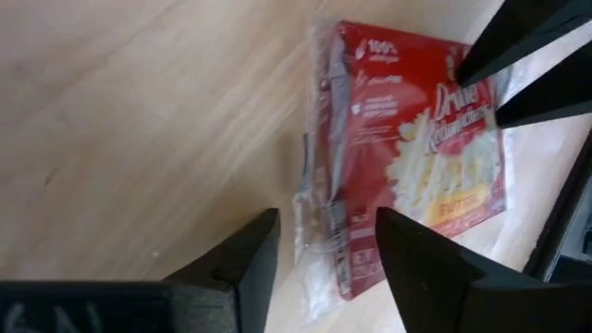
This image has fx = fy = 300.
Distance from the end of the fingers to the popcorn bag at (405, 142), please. 54 millimeters, roughly.
